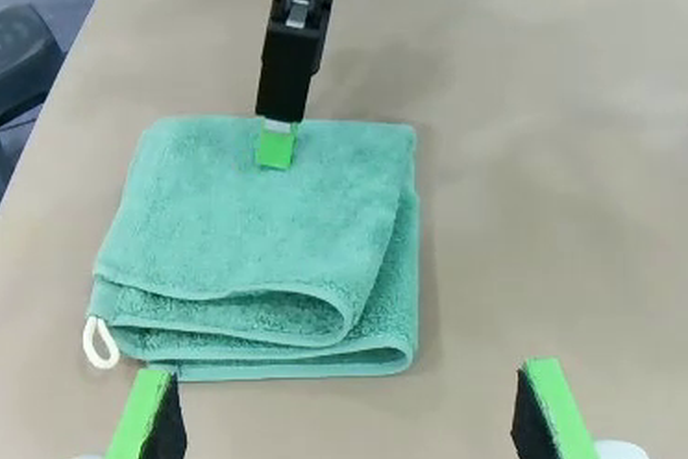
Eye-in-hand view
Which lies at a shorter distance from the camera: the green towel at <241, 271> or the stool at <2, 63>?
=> the green towel
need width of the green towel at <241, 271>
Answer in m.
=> 0.188 metres
